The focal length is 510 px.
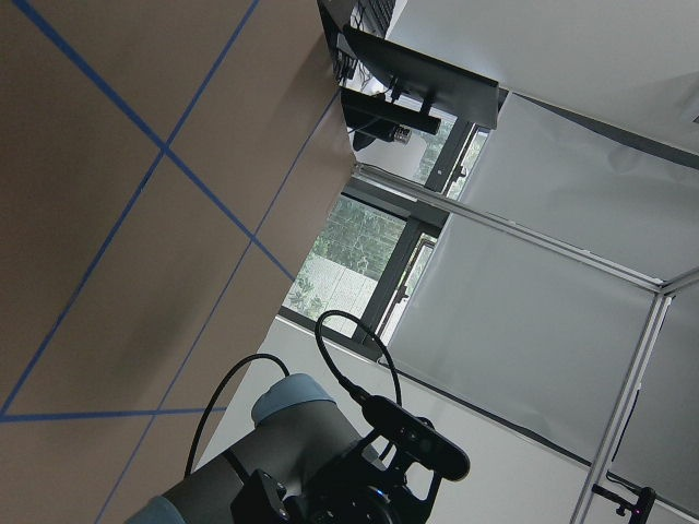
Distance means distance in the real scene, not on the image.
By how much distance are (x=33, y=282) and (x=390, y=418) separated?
0.439 m

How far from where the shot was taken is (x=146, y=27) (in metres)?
0.567

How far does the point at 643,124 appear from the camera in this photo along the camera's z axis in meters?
2.704

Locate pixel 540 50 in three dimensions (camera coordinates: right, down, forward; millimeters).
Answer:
(928, -1040, 2466)

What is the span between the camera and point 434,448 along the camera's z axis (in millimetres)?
368

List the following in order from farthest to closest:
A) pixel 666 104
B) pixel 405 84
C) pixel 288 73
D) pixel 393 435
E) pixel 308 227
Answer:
pixel 666 104, pixel 308 227, pixel 405 84, pixel 288 73, pixel 393 435

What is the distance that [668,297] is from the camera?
1.284 m

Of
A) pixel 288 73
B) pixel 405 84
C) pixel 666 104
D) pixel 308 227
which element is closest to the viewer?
pixel 288 73

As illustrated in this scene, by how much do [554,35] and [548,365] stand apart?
1.568 meters

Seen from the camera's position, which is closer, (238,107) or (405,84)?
(238,107)

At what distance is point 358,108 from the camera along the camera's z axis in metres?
1.231

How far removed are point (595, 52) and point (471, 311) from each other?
134.9cm

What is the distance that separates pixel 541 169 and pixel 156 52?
2565 millimetres

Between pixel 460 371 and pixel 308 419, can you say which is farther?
pixel 460 371

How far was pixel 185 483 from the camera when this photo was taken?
0.473m

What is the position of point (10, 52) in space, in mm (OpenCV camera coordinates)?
(-296, -184, 439)

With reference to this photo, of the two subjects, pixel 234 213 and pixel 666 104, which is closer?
pixel 234 213

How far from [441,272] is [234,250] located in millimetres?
1809

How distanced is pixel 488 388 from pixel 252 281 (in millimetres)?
1735

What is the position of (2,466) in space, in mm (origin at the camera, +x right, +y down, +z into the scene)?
(-445, 260, 645)

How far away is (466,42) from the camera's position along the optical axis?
2.621 meters

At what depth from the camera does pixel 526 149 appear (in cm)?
283.1

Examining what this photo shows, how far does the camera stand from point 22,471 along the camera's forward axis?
0.685 meters
